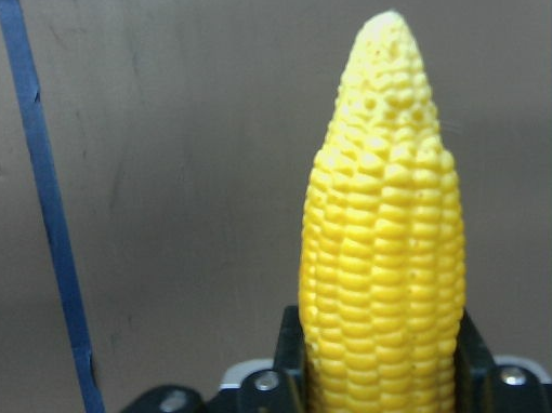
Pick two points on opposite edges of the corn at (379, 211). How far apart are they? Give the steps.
True span ~ 4.1 cm
Endpoints: (303, 211), (462, 211)
Apparent span = 462 - 303 = 159 px
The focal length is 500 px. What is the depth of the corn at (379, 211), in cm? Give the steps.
Distance = focal length * true span / apparent span = 500 * 4.1 / 159 = 12.9 cm
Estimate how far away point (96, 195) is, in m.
0.23
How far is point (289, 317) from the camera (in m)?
0.15
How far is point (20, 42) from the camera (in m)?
0.22
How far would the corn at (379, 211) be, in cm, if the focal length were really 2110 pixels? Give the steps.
Distance = focal length * true span / apparent span = 2110 * 4.1 / 159 = 54.4 cm
